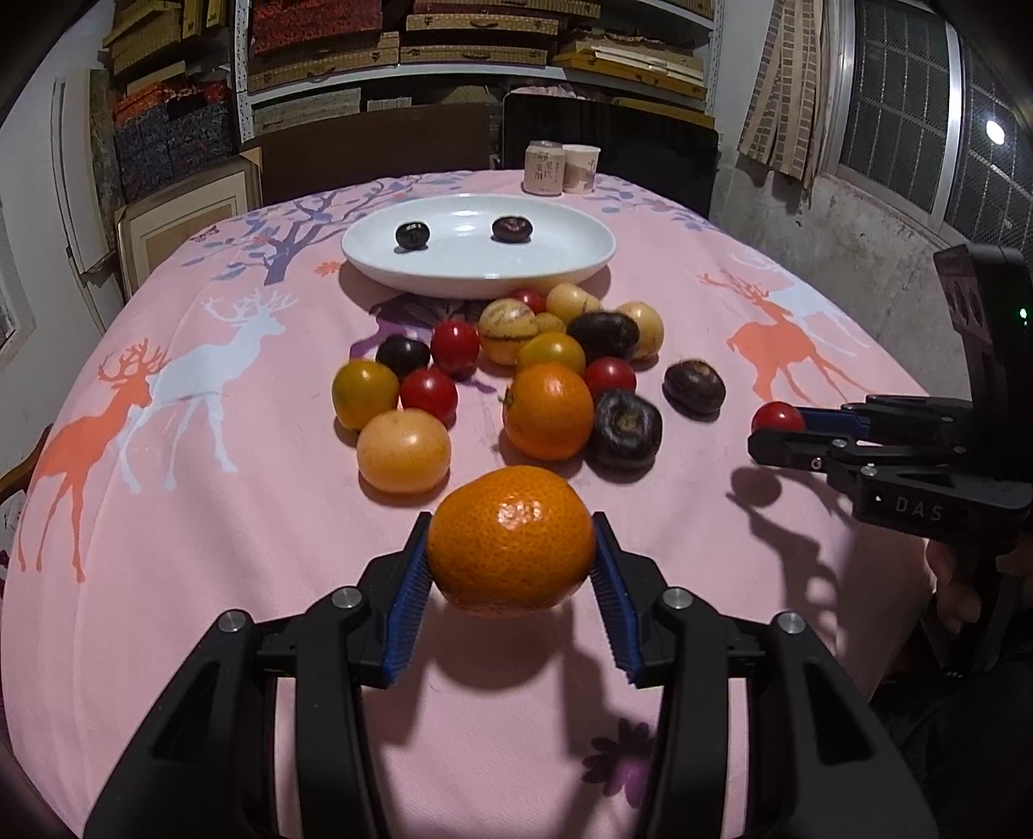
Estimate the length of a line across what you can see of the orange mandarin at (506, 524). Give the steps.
Physical size ≈ 3.8 cm
Endpoints: (495, 470), (525, 614)
Size in pixels = √((525 − 495)² + (614 − 470)²) = 147 px
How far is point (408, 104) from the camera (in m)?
1.043
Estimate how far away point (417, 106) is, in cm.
102.3
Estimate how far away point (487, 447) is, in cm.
20.1
